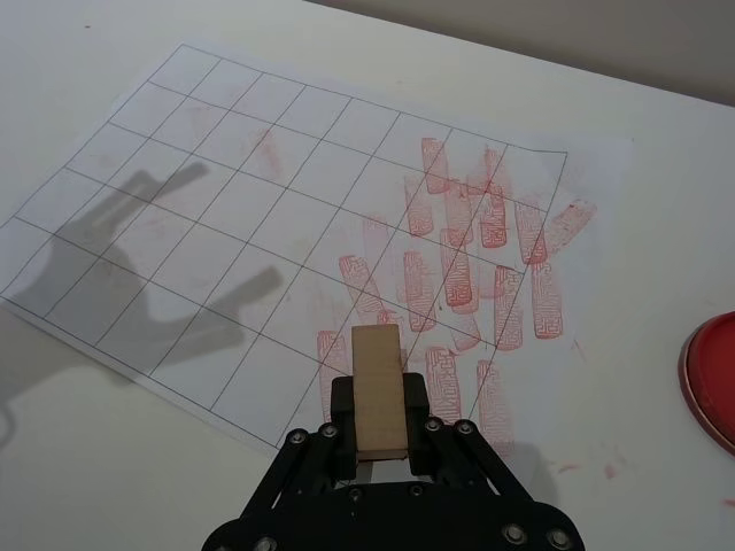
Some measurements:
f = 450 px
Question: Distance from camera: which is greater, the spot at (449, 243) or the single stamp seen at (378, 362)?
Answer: spot at (449, 243)

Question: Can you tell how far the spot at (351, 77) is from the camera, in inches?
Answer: 10.2

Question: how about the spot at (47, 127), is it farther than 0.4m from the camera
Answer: No

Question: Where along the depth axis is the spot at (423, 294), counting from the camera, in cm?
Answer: 21.3

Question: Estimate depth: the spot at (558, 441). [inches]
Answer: 7.2

